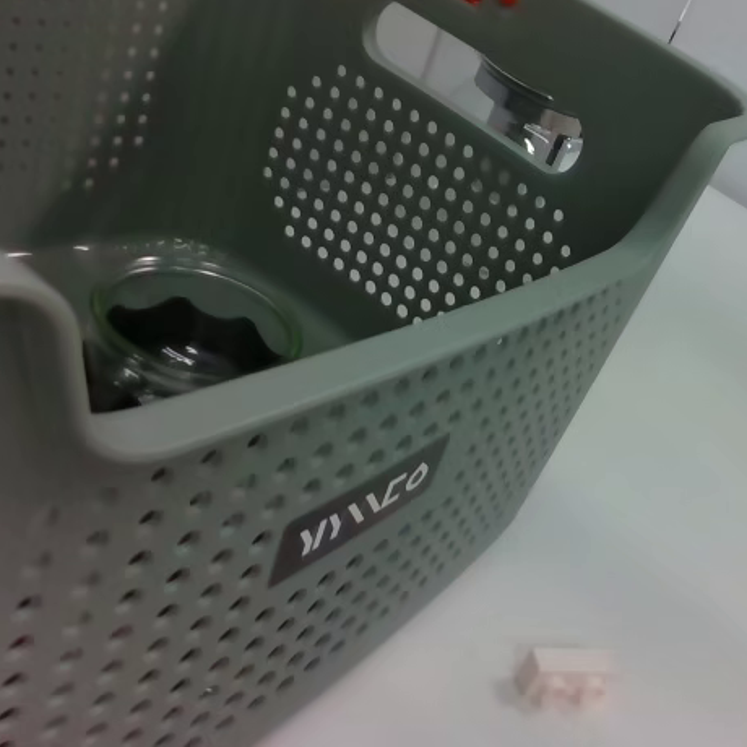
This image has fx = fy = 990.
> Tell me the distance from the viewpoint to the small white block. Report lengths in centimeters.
34.5 cm.
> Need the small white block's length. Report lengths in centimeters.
3.4 cm.
